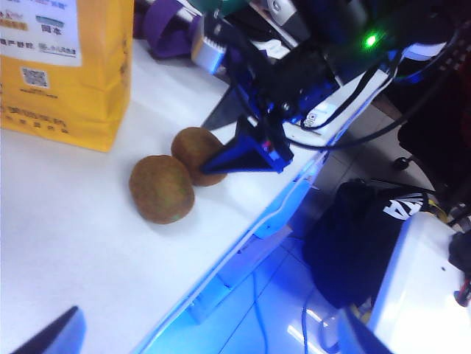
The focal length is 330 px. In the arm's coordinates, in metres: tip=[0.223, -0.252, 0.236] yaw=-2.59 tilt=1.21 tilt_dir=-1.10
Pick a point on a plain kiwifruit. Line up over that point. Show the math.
Plain kiwifruit: at (193, 149)
Spot straight below the gripper: below the picture
Gap right in the picture ≈ -0.007 m
Gap up in the picture ≈ 0.216 m
Picture right, in the arm's axes = (cos(yaw), sin(yaw)) = (cos(-2.59), sin(-2.59)) = (-0.852, -0.524)
Picture up, in the arm's axes = (-sin(yaw), cos(yaw)) = (0.524, -0.852)
Move = gap right · picture right + gap up · picture up = -0.007 · (-0.852, -0.524) + 0.216 · (0.524, -0.852) = (0.119, -0.180) m
Goal = tip + move = (0.223, -0.252) + (0.119, -0.180) = (0.342, -0.432) m
Length of the move = √(0.119² + (-0.180)²) = 0.216 m
Already lined up (within 0.02 m)? 0.216 ≥ 0.02, so no
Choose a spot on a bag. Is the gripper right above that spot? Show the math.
Bag: at (66, 66)
Spot straight below the gripper: below the picture
Gap right in the picture ≈ -0.122 m
Gap up in the picture ≈ 0.214 m
Picture right, in the arm's axes = (cos(yaw), sin(yaw)) = (cos(-2.59), sin(-2.59)) = (-0.852, -0.524)
Picture up, in the arm's axes = (-sin(yaw), cos(yaw)) = (0.524, -0.852)
Move = gap right · picture right + gap up · picture up = -0.122 · (-0.852, -0.524) + 0.214 · (0.524, -0.852) = (0.216, -0.118) m
Goal = tip + move = (0.223, -0.252) + (0.216, -0.118) = (0.439, -0.370) m
Length of the move = √(0.216² + (-0.118)²) = 0.246 m
Lined up (within 0.02 m)? 0.246 ≥ 0.02, so no
